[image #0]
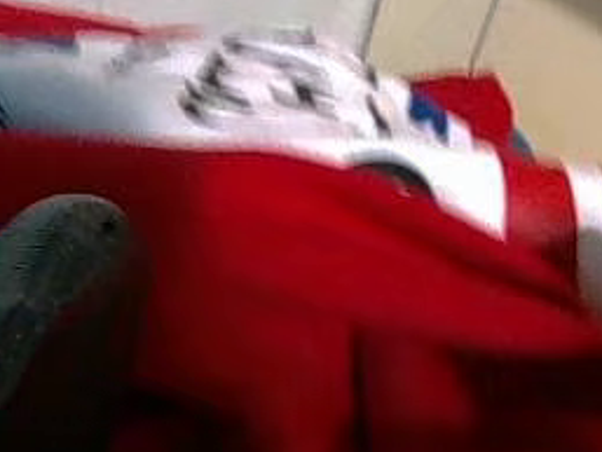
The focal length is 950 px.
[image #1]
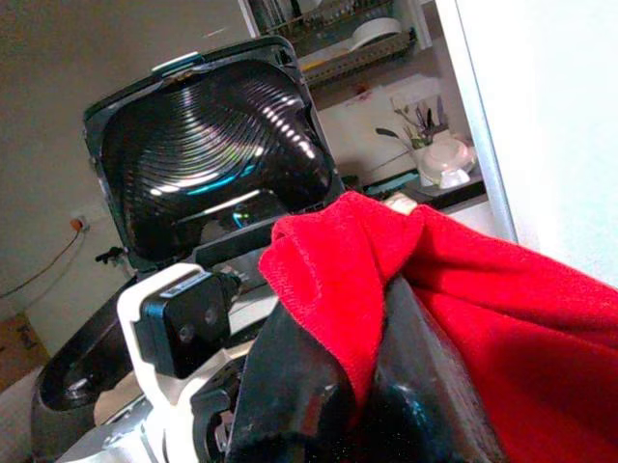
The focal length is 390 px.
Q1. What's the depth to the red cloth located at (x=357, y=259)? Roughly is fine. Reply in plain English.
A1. The image puts the red cloth located at (x=357, y=259) at a depth of 70 mm.

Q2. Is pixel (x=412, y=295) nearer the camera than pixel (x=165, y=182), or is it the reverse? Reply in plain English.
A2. Between pixel (x=165, y=182) and pixel (x=412, y=295), the nearer to the camera turns out to be pixel (x=412, y=295).

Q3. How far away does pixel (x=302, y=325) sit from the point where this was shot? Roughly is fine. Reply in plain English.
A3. Relative to the camera, pixel (x=302, y=325) sits at a depth of 63 mm.

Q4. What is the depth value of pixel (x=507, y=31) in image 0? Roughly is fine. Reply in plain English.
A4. Pixel (x=507, y=31) in image 0 has a depth from the camera of 425 mm.

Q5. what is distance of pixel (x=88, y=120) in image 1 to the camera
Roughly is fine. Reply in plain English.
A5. Seen from the camera, pixel (x=88, y=120) in image 1 lies at a depth of 798 mm.

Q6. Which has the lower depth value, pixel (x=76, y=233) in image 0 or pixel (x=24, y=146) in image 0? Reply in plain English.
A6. Of pixel (x=76, y=233) in image 0 and pixel (x=24, y=146) in image 0, the one in front from the camera's view is pixel (x=76, y=233) in image 0.

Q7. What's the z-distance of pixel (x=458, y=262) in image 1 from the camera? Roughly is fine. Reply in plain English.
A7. Looking through the camera, pixel (x=458, y=262) in image 1 is about 90 mm away.

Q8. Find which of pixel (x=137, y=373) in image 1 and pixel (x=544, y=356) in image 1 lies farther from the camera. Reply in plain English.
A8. Between pixel (x=137, y=373) in image 1 and pixel (x=544, y=356) in image 1, the more distant from the lens is pixel (x=137, y=373) in image 1.

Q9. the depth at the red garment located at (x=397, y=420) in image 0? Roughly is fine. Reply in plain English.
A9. The red garment located at (x=397, y=420) in image 0 sits 159 mm from the camera.

